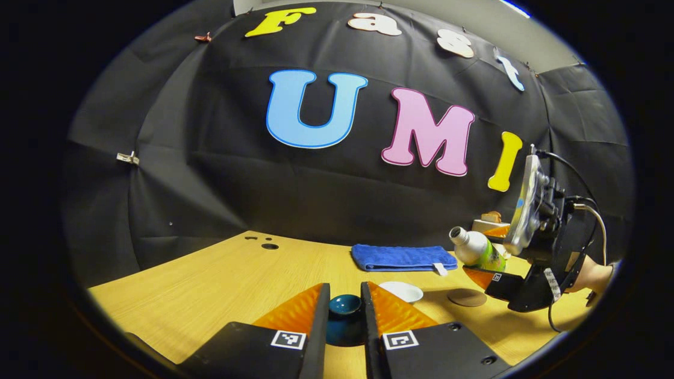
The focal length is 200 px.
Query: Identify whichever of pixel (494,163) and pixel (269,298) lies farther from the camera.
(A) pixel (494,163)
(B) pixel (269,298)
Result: (A)
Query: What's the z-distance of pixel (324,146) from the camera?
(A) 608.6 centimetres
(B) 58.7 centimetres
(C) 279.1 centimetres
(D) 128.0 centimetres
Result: (B)
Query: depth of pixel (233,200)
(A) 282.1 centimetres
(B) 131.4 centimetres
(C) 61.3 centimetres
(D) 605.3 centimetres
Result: (C)
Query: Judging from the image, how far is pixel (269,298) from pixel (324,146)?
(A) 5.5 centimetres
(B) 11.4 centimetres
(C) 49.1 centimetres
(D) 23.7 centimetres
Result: (C)
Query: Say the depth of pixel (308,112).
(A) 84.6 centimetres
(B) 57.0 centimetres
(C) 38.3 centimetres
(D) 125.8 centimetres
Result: (B)
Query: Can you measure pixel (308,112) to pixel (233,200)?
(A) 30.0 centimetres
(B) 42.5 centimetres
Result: (B)
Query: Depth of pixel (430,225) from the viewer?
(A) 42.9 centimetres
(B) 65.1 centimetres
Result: (B)
